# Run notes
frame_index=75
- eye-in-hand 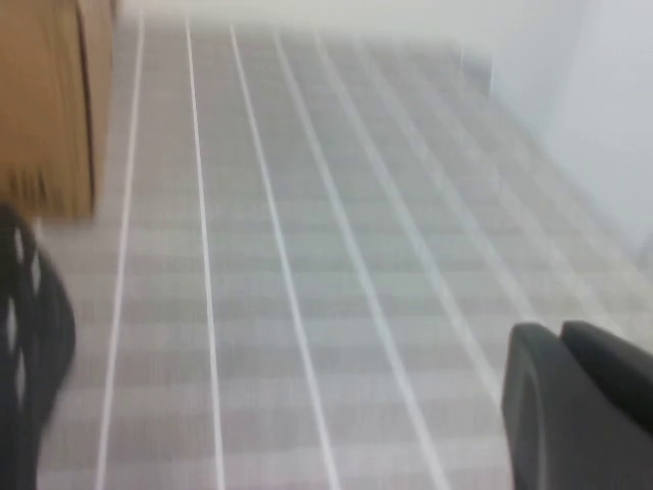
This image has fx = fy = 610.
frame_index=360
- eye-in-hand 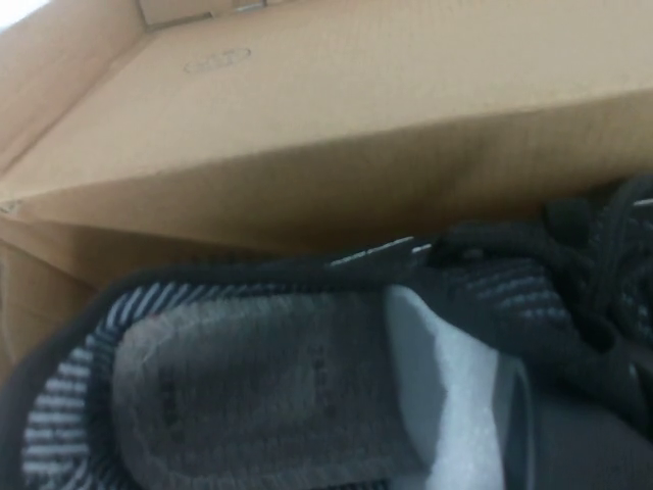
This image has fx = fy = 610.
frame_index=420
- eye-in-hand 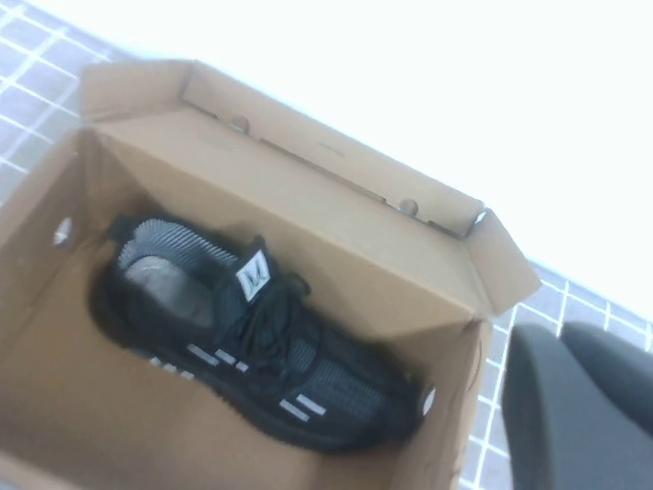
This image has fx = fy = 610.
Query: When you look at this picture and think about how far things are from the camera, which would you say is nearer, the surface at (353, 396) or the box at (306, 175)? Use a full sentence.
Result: Of the surface at (353, 396) and the box at (306, 175), the shallower in depth is the surface at (353, 396).
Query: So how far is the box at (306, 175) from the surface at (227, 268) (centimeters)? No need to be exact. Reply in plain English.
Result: Straight-line distance, the box at (306, 175) to the surface at (227, 268): 15 centimeters.
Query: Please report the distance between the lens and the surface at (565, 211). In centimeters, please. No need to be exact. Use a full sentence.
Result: The distance between the camera and the surface at (565, 211) comes out to 60 centimeters.
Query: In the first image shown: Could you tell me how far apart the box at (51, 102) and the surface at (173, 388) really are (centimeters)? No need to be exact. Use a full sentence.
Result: The Euclidean distance from the box at (51, 102) to the surface at (173, 388) measures 16 centimeters.
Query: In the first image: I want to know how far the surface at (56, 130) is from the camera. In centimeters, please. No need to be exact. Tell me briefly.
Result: The depth at the surface at (56, 130) is 34 centimeters.
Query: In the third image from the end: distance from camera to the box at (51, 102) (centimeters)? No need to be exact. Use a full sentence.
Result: The camera sees the box at (51, 102) at a depth of 33 centimeters.
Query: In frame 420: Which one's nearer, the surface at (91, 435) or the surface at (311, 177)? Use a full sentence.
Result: Measured from the camera, the closer of the surface at (91, 435) and the surface at (311, 177) is the surface at (91, 435).
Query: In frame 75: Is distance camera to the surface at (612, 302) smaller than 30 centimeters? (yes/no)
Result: No.
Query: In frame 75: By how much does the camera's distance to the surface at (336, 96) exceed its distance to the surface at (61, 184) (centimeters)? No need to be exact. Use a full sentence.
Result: Along the optical axis, the surface at (336, 96) lies beyond the surface at (61, 184) by 25 centimeters.
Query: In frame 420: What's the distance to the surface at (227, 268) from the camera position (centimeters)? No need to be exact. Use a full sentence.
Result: By my estimate, the surface at (227, 268) is 45 centimeters from the camera.
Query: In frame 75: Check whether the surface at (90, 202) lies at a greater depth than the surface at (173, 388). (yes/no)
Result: Yes.
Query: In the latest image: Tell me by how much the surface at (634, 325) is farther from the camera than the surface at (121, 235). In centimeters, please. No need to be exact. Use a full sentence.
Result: The range offset of the surface at (634, 325) beyond the surface at (121, 235) is 18 centimeters.
